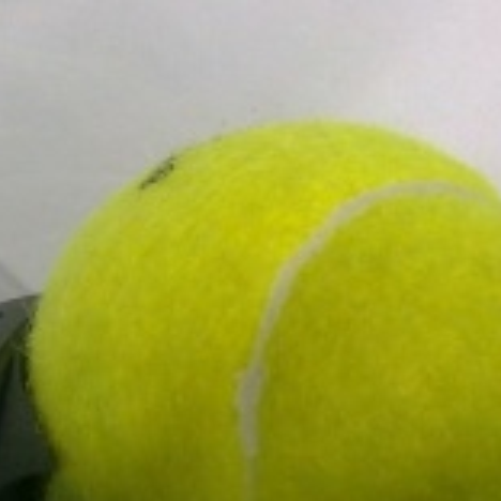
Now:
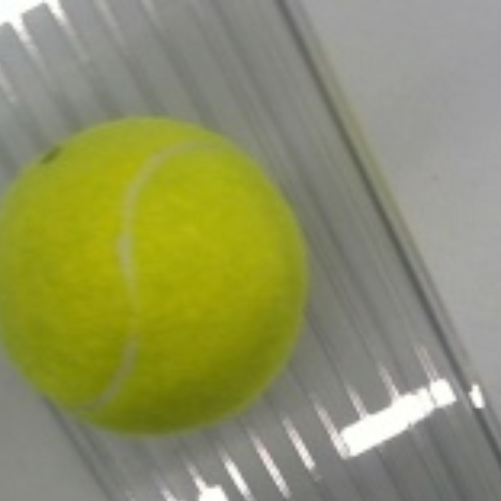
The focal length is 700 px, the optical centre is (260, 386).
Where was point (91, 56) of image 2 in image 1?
out of view
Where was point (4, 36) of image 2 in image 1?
out of view
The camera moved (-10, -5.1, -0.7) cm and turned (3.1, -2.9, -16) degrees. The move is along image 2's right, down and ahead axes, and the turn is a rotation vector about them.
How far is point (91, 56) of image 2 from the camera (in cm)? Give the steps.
Same point in image 1: out of view, so can't triangulate
Estimated depth ~ 17.1 cm
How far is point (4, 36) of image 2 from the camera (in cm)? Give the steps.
Same point in image 1: out of view, so can't triangulate
Estimated depth ~ 17.0 cm
